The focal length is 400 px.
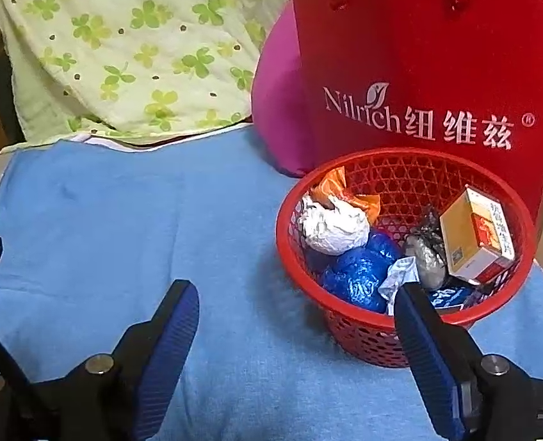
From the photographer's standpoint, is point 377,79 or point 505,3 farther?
point 377,79

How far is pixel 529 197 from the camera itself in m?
0.374

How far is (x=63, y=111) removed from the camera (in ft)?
3.694

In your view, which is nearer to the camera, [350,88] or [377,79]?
[377,79]

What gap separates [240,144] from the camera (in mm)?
851

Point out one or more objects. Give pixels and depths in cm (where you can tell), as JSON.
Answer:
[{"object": "orange wrapper", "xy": [332, 182], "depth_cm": 38.4}, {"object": "small yellow box", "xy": [476, 233], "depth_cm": 30.3}, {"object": "blue wad", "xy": [357, 269], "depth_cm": 33.8}, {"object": "white crumpled wad", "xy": [335, 227], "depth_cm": 33.6}, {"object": "red mesh basket", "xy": [370, 339]}, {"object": "blue cloth", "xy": [133, 230], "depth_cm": 63.4}]

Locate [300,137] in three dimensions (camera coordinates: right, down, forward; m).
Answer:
(0.048, -0.138, 0.646)

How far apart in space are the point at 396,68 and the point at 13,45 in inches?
48.80

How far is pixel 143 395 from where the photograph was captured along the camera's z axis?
0.277 ft

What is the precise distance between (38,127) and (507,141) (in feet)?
4.384

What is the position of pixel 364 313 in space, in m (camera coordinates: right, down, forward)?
(0.065, 0.067, 0.269)

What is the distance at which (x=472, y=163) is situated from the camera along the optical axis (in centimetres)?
38.1

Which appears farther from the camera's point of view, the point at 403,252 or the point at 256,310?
the point at 256,310

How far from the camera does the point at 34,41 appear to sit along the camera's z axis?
951 mm

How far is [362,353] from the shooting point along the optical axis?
0.362 metres

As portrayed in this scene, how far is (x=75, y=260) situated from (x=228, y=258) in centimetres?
26.9

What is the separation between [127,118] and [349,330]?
917 millimetres

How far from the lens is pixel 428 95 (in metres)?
0.373
